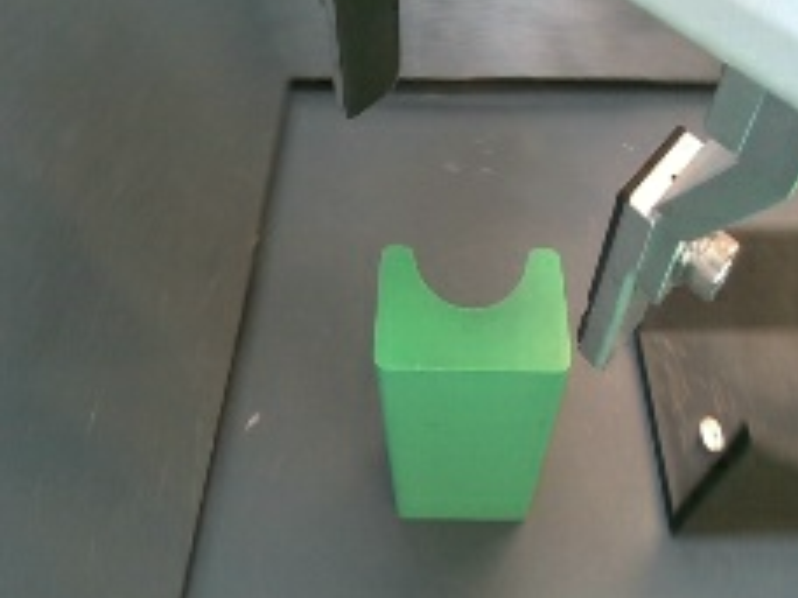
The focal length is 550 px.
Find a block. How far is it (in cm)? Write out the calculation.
Location: (470, 400)
Endpoints: (378, 381), (560, 386)
Apparent size = √((560 - 378)² + (386 - 381)²) = 182 px
Physical size ≈ 5.6 cm
Distance = focal length × physical size / apparent size = 550 × 5.6 / 182 = 16.9 cm
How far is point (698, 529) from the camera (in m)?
0.233
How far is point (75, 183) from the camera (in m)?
0.233
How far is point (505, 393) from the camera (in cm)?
17.0
